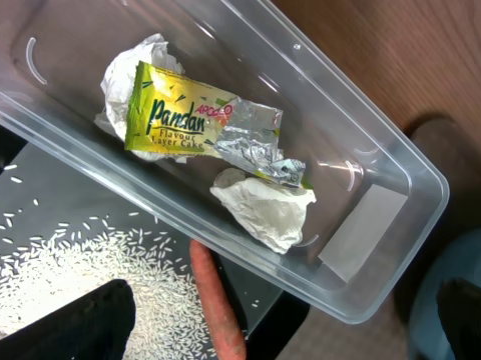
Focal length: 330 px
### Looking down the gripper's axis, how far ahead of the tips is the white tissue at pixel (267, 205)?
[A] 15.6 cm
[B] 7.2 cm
[A]

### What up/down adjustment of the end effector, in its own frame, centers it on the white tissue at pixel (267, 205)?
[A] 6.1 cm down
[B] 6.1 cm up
[A]

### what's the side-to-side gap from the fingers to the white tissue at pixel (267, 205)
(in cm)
1.3 cm left

